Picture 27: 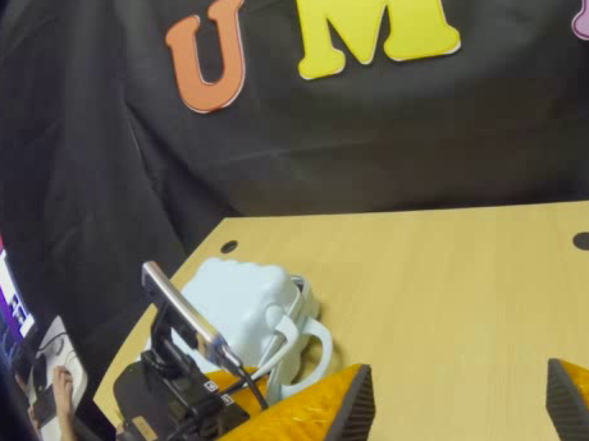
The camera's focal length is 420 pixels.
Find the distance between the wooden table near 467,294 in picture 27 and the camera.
664 mm
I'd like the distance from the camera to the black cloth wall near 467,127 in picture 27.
774 mm
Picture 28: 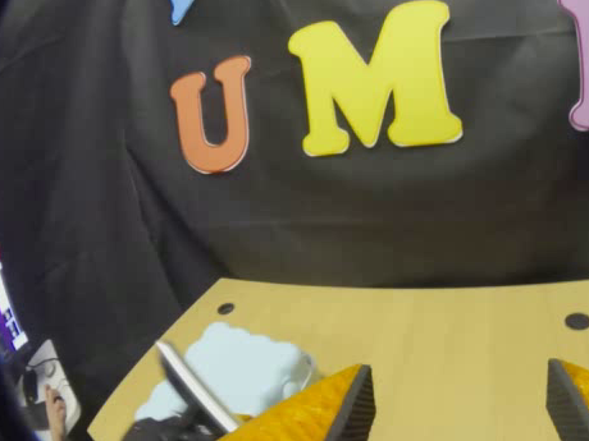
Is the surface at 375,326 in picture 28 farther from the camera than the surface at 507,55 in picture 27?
yep
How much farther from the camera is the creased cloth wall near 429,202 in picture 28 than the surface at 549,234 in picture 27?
140 mm
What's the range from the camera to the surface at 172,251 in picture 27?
1374 mm
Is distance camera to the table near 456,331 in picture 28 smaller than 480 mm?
nope
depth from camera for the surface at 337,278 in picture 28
1034 mm
